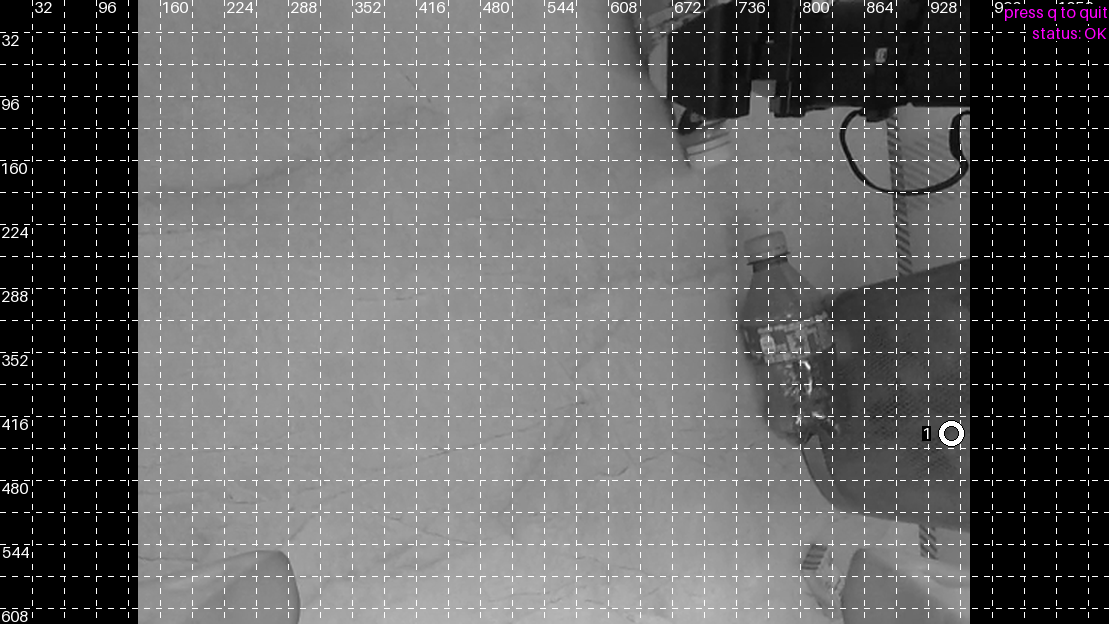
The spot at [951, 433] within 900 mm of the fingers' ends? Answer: yes
